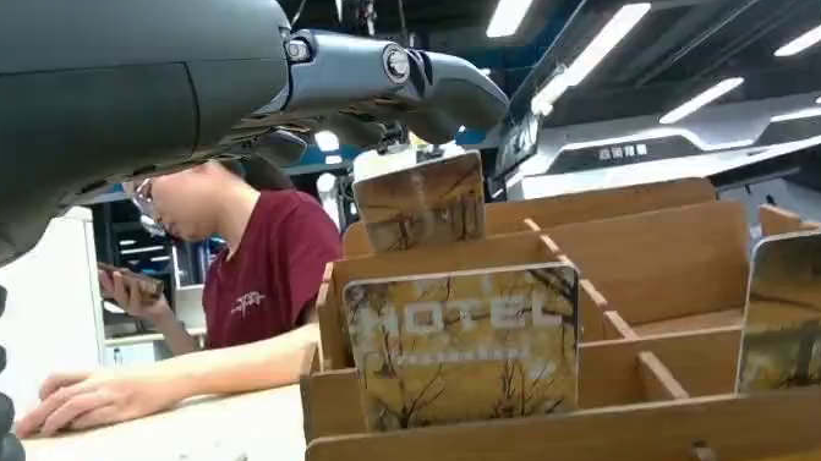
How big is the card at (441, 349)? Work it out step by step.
Real size ≈ 5.0 cm
Edges: (355, 357), (577, 337)
Size in the image = √((577 - 355)² + (357 - 337)²) = 223 px
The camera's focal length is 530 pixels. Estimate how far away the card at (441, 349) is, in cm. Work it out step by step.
Distance from the camera = focal length × real size / size in the image = 530 × 5.0 / 223 = 11.9 cm
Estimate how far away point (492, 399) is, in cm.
12.4
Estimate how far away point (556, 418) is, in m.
0.120
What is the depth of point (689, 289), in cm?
23.3
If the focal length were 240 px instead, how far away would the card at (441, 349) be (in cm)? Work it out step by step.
Distance from the camera = focal length × real size / size in the image = 240 × 5.0 / 223 = 5.4 cm
